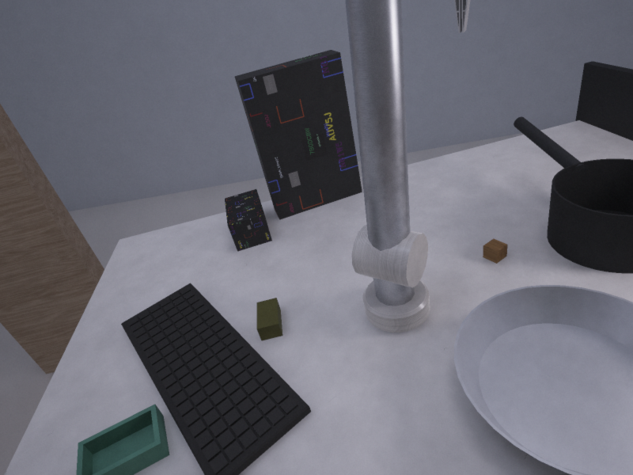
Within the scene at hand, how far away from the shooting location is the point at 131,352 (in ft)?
2.055

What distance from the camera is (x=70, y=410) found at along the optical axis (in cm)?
55.6

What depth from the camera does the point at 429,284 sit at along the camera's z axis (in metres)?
0.617

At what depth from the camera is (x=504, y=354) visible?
0.486 m

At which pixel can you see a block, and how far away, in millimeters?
(269, 319), 588 millimeters

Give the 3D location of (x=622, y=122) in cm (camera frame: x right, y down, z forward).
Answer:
(66.0, -24.9, 86.5)

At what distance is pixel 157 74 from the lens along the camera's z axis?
256.7 cm

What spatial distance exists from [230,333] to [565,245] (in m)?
0.514

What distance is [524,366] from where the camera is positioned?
467mm

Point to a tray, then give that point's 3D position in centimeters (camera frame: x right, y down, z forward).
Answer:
[124, 445], at (-23.4, 25.4, 48.9)

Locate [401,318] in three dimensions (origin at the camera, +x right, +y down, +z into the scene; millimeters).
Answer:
(113, 108, 532)

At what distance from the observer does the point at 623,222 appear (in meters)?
0.516

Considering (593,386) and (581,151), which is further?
(581,151)

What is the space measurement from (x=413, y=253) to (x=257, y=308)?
25.8cm

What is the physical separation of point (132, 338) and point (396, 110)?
0.520m

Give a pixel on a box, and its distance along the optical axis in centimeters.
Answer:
(247, 220), 77.7 centimeters

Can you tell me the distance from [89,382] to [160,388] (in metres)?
0.137

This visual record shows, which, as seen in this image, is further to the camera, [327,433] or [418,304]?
[418,304]

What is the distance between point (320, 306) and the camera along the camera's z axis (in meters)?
0.625

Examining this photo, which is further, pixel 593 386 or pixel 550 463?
pixel 593 386
